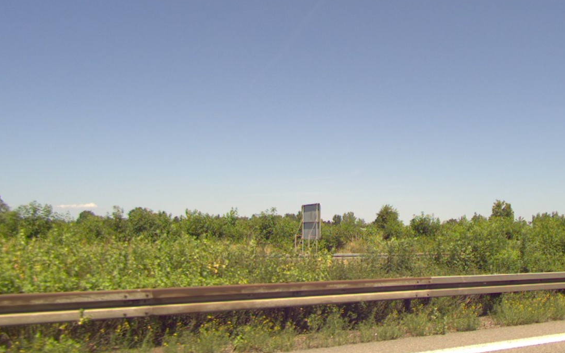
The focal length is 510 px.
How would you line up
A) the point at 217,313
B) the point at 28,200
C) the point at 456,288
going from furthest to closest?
1. the point at 28,200
2. the point at 456,288
3. the point at 217,313

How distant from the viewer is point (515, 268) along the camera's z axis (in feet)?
29.5

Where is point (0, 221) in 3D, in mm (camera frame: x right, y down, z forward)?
(-15878, 2575, 31075)

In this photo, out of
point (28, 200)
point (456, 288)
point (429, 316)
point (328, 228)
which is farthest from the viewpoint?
point (328, 228)

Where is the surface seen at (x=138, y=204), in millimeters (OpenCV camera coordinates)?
(-9184, 1794, 34420)

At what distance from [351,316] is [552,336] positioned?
2.70 metres

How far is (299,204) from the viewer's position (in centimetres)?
3176

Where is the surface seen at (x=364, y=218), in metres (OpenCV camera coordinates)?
(6.83, 3.29, 41.51)

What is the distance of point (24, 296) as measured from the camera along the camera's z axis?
17.5ft

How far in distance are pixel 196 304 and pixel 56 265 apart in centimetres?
193

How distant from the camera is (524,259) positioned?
9073 millimetres

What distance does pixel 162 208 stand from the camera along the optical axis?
35.9 meters

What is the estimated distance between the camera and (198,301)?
19.8ft

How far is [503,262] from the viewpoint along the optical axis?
931 cm

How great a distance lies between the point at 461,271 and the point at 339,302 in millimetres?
2112

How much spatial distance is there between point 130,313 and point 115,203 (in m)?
29.4

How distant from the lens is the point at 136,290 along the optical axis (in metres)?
5.79

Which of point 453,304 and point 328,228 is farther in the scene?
point 328,228

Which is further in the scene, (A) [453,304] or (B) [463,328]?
(A) [453,304]

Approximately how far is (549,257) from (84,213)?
1179 inches

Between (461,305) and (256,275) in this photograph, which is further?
(461,305)

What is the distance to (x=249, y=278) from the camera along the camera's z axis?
650cm

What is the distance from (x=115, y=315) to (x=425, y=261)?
18.3 ft
